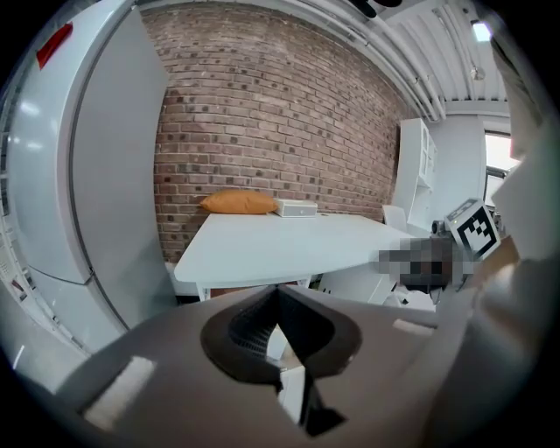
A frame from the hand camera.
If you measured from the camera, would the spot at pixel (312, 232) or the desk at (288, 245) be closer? Looks like the desk at (288, 245).
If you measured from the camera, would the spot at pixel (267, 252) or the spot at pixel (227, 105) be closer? Looks like the spot at pixel (267, 252).
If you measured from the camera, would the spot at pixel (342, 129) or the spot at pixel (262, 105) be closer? Looks like the spot at pixel (262, 105).
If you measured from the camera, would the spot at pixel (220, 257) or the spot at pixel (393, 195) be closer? Looks like the spot at pixel (220, 257).
